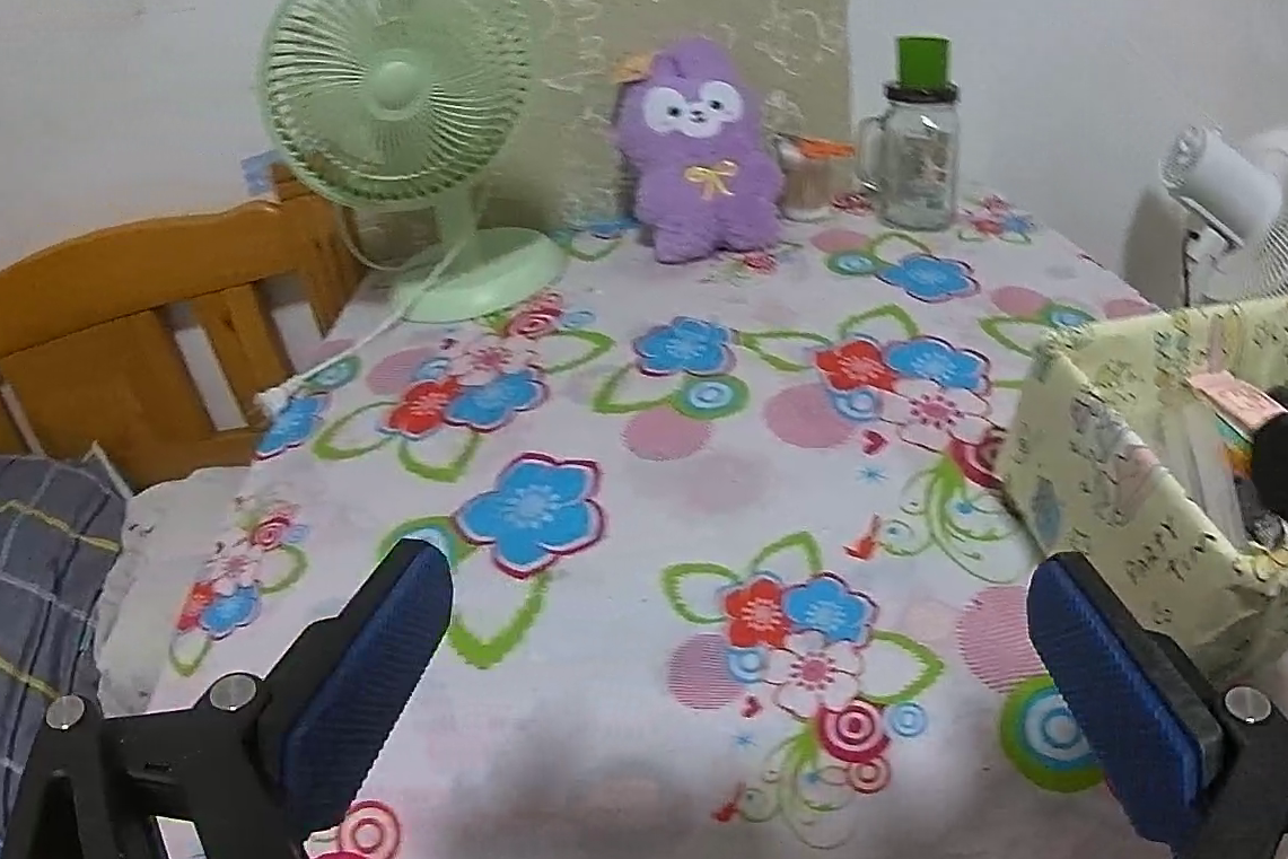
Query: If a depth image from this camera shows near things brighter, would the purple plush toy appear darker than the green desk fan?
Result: yes
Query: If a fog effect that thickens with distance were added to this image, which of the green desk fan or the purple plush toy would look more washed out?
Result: the purple plush toy
